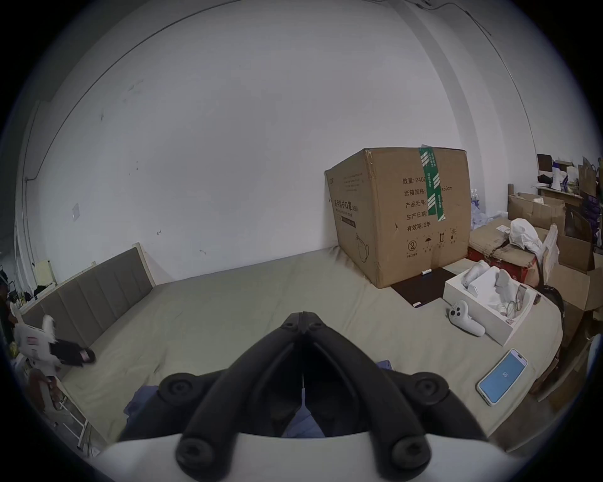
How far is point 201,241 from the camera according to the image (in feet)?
3.641

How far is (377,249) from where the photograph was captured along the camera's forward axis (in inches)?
22.99

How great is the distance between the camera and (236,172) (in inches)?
40.45

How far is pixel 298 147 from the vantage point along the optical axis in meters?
1.025

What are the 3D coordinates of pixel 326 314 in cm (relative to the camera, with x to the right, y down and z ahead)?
(8.1, 23.9, 54.6)

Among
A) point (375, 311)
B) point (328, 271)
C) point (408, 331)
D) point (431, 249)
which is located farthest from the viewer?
point (328, 271)

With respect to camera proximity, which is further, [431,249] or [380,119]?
[380,119]

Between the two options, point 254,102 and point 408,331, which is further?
point 254,102

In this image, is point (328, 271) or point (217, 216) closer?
point (328, 271)

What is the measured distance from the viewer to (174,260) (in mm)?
1121

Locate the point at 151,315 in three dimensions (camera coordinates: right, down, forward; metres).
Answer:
(-0.800, 0.398, 0.672)

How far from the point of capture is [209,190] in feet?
3.397

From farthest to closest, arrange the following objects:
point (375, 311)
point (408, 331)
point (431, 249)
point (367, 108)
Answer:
point (367, 108) > point (431, 249) > point (375, 311) > point (408, 331)

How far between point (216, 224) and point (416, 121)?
1710 millimetres

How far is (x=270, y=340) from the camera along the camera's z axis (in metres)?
0.079

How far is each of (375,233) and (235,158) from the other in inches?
36.96

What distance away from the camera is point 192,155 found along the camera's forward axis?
0.960 m

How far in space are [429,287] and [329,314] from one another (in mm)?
378

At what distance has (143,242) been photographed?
1.056 metres

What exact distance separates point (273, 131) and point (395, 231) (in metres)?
0.932

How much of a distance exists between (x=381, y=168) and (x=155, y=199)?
141.4 centimetres

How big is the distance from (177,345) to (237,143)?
3.678 feet

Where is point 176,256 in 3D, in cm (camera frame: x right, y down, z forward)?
(-93.4, 11.6, 111.6)
